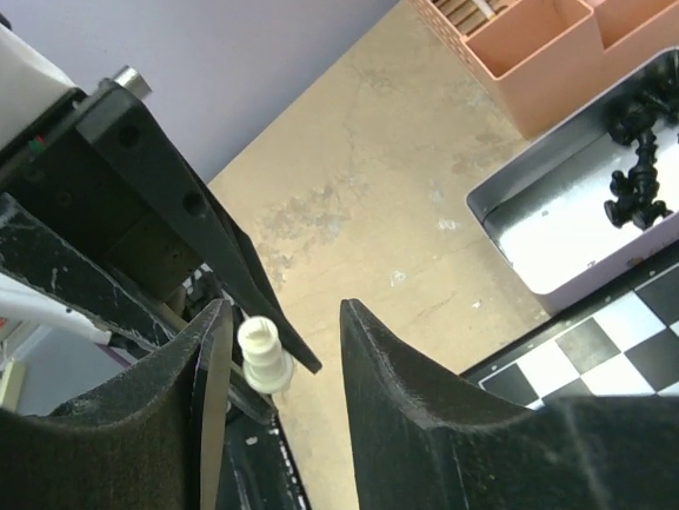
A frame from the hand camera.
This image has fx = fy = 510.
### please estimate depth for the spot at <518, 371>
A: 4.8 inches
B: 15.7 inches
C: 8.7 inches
B

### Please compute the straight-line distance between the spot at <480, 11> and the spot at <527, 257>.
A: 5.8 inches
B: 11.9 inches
B

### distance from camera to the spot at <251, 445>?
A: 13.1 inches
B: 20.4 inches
B

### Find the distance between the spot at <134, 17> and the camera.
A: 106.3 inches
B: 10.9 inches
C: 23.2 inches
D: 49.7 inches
C

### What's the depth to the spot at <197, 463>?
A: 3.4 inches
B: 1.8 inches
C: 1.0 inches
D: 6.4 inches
A

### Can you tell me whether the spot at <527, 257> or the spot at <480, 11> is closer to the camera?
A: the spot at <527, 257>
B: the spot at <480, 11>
A

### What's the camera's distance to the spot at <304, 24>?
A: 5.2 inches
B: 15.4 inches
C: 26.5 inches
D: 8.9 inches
C

